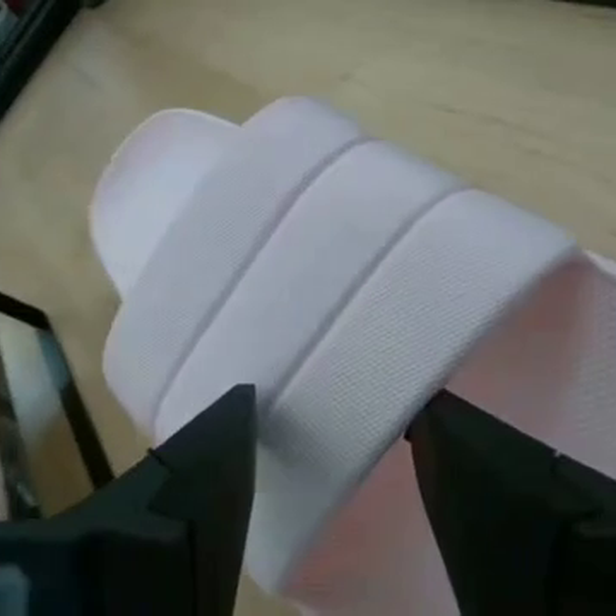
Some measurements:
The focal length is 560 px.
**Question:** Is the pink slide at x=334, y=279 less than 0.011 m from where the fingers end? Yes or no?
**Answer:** No.

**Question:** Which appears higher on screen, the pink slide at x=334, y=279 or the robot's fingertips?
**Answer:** The pink slide at x=334, y=279.

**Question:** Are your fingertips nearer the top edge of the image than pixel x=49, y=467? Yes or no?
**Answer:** Yes.

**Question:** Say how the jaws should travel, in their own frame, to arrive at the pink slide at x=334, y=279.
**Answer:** 0.001 m to the right, 0.023 m up, 0.009 m forward.

